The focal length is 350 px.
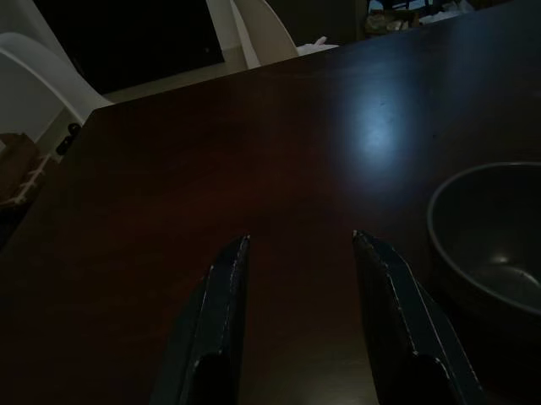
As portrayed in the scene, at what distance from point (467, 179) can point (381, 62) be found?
0.346m

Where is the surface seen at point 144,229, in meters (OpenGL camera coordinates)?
(-0.129, -0.028, -0.344)

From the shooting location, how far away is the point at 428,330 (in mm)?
69

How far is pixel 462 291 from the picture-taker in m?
0.165

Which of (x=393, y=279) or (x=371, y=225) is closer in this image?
(x=393, y=279)

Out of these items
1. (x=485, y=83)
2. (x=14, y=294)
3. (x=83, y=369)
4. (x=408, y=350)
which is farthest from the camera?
(x=485, y=83)

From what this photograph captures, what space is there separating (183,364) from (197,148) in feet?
1.283

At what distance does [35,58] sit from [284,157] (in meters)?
0.902

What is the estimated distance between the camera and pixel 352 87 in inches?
18.33

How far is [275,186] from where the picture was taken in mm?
350

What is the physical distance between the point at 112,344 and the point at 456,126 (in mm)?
380

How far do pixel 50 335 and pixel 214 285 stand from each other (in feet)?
0.915

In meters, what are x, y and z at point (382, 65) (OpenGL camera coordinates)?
(0.156, 0.195, -0.492)

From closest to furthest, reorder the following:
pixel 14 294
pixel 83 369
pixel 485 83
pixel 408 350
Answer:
pixel 408 350, pixel 83 369, pixel 14 294, pixel 485 83

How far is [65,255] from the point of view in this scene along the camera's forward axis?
345 mm

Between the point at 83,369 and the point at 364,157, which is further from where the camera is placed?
the point at 364,157

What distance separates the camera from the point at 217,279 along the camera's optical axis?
82 millimetres

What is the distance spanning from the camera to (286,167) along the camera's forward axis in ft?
1.213

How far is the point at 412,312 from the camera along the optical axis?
72mm

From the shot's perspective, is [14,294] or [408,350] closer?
[408,350]

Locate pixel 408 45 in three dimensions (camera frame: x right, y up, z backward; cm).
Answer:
(20.2, 23.3, -51.5)

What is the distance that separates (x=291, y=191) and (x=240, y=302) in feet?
0.848

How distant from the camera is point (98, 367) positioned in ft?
0.820
